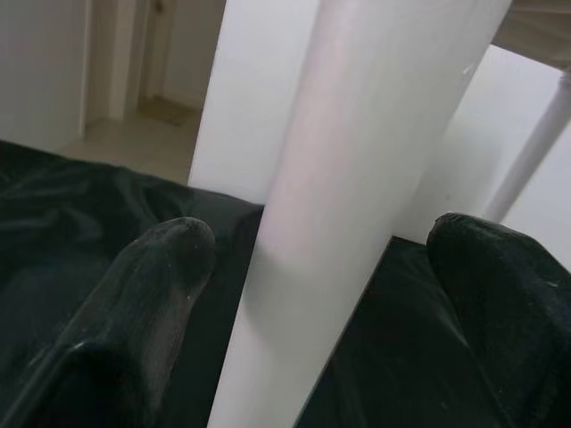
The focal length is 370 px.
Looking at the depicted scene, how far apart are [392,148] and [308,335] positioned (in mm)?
59

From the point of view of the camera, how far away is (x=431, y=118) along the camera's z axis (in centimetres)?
7.7

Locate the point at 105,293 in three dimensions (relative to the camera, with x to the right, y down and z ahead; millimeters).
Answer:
(-31, 14, 61)

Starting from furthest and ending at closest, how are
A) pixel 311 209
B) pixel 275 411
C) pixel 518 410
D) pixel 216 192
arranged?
1. pixel 216 192
2. pixel 275 411
3. pixel 311 209
4. pixel 518 410

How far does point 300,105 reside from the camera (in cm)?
8.6

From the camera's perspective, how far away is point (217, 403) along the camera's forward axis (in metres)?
0.137

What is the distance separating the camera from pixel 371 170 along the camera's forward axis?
81mm

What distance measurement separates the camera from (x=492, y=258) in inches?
2.85

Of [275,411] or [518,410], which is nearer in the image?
[518,410]

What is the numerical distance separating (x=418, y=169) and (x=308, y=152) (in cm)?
2.7

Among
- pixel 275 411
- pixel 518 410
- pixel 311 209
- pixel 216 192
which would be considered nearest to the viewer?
pixel 518 410

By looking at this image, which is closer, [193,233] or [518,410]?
[518,410]

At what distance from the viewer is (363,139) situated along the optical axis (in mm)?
78

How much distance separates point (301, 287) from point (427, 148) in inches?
1.87

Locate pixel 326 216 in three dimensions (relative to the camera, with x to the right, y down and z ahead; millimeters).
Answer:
(9, 1, 87)

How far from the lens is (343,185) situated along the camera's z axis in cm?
8.3

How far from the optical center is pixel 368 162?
0.080 meters

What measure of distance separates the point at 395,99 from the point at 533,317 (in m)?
0.047

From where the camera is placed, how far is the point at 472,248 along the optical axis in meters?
0.080

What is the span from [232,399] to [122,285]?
84 millimetres

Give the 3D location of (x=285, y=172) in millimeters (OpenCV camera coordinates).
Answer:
(-1, -10, 91)

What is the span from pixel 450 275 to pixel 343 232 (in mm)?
29
